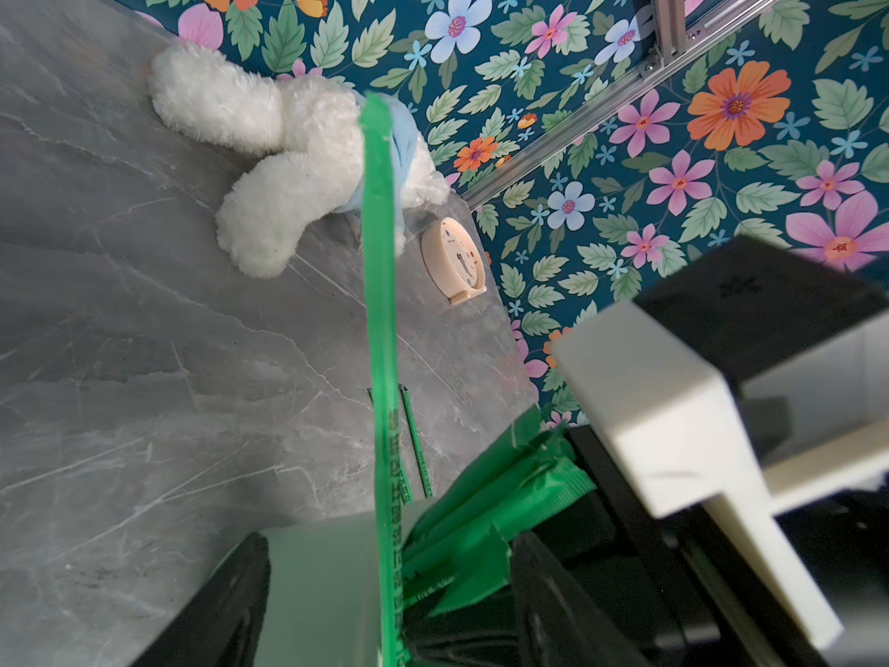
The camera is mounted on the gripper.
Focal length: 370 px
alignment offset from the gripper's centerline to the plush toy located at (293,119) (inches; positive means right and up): -3.6, 3.9
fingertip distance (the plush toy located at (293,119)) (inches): 13.4
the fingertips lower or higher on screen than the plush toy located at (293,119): lower
